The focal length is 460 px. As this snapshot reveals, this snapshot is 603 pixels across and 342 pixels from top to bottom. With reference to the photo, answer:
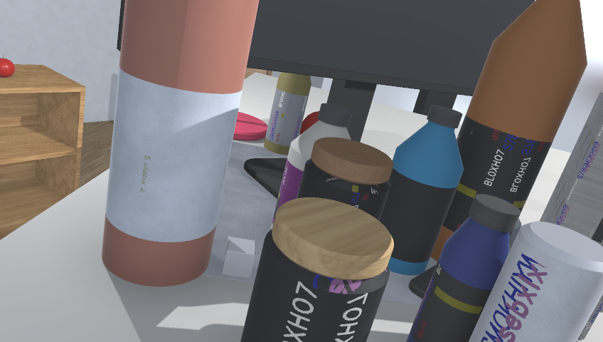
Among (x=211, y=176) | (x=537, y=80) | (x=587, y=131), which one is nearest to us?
(x=211, y=176)

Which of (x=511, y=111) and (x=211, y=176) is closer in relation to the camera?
(x=211, y=176)

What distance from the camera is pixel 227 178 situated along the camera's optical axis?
57.2cm

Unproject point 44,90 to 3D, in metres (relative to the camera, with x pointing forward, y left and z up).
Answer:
(1.468, 0.829, 0.258)

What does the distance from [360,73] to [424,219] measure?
0.706 ft

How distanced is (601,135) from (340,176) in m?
0.23

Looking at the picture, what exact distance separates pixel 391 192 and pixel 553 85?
0.17 m

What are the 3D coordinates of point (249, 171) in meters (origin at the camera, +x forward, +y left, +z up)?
(0.596, 0.067, 0.000)

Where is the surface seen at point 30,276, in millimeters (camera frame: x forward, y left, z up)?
(329, 196, -76)

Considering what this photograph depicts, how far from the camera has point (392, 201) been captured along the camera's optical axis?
0.44 metres

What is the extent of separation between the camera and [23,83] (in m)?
1.46

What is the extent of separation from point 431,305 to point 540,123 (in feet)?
0.71

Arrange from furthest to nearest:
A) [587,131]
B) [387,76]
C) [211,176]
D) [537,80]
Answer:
[387,76], [587,131], [537,80], [211,176]

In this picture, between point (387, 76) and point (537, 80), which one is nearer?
point (537, 80)

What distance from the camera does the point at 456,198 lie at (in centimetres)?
47.5

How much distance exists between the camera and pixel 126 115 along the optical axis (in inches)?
12.17

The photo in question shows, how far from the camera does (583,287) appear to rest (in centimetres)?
24.9

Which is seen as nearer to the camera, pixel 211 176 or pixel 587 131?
pixel 211 176

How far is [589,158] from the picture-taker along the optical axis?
39.0cm

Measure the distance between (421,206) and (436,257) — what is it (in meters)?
0.10

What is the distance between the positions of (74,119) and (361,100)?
1359 millimetres

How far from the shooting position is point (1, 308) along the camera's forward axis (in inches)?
11.61

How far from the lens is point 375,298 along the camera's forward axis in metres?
0.25
